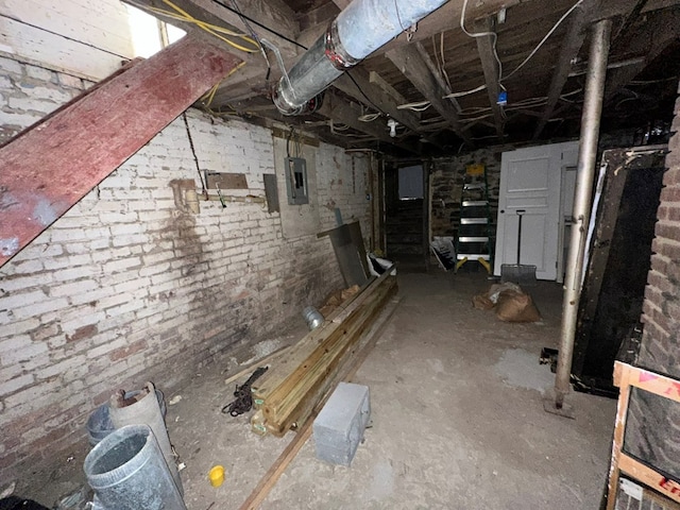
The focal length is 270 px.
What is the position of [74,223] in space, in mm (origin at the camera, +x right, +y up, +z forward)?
(-1877, 222, 1935)

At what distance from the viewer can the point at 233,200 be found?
3.03 metres

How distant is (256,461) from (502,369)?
2.37 metres

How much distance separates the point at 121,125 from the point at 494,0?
2.06 m

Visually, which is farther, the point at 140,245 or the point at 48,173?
the point at 140,245

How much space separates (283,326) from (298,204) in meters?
1.74

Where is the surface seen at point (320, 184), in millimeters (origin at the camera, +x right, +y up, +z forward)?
(-320, 1151, 4453)

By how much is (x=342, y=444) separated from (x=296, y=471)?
0.37 meters

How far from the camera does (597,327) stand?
2234 mm

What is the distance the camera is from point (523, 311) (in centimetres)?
354

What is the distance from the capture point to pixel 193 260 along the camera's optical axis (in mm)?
2719

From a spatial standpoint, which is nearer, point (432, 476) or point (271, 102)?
point (432, 476)

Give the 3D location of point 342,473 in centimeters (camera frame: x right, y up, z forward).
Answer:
(2, -142, 178)

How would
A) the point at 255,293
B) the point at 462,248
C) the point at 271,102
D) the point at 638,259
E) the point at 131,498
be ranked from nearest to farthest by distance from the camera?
the point at 131,498 < the point at 638,259 < the point at 271,102 < the point at 255,293 < the point at 462,248

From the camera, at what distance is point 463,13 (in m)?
1.33

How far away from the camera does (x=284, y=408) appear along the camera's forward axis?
2078mm

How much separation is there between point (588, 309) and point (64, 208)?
11.8ft

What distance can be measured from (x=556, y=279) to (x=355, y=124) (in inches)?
184

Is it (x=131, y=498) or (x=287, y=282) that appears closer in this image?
(x=131, y=498)

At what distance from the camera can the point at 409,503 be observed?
158 centimetres

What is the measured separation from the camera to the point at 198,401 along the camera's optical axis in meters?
2.47

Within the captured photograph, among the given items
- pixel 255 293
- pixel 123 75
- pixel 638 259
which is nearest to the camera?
pixel 123 75

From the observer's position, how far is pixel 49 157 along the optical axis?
133cm
